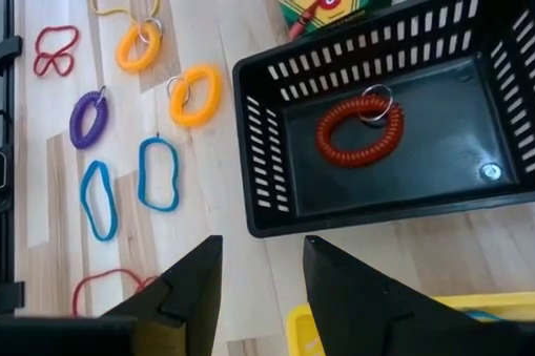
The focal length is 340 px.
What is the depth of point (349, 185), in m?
0.223
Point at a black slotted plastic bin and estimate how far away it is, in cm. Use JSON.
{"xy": [467, 56], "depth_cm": 20.5}
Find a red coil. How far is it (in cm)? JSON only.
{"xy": [371, 104], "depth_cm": 21.6}
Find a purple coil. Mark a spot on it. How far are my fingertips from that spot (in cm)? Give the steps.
Where the fingertips would meet: pixel (264, 249), depth ≈ 10.9 cm
Purple coil: pixel (94, 99), depth ≈ 34.2 cm
Ahead = object depth − fingertip depth = 34.2 − 10.9 = 23.3 cm
Right of the fingertips ≈ -14.9 cm
Down from the fingertips ≈ -11.1 cm
Distance = √(ahead² + right² + down²) = √(23.3² + (-14.9)² + (-11.1)²) = 29.8 cm
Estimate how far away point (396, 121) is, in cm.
21.1
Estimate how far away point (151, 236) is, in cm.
28.5
